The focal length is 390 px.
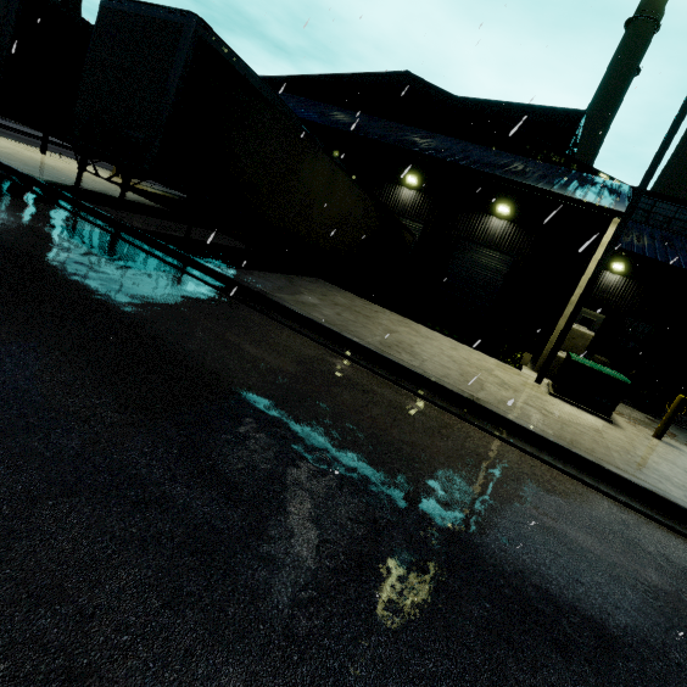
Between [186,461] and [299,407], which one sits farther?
[299,407]

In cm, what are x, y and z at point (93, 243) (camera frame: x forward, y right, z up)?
(869, -538, 216)

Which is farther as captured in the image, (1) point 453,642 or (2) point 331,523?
(2) point 331,523

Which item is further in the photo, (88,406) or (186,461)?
(88,406)

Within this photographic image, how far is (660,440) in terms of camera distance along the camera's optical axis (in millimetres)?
9174

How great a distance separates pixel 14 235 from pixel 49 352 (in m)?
4.69

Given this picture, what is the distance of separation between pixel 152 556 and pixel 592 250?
785 inches

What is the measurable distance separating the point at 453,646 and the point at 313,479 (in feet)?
5.48

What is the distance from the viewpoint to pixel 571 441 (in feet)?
21.7

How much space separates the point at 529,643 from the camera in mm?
2718

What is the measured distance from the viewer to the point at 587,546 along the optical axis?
417cm

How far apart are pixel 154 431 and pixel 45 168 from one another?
16542 mm

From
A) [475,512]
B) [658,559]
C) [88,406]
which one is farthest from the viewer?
[658,559]

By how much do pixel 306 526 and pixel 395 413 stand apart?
9.59 ft

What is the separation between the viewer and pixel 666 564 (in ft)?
14.4

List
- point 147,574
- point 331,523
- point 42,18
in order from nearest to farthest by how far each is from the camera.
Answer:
point 147,574
point 331,523
point 42,18

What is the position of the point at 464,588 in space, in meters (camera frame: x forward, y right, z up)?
(3.00, 0.96, -1.92)

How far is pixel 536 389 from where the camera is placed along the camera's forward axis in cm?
964

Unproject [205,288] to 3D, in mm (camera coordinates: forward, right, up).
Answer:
(8496, -2936, 1181)

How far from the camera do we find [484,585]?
310 centimetres

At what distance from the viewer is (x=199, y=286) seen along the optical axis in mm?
8415

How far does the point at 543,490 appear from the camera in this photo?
16.7 feet

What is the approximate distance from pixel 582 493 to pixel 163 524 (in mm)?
5456
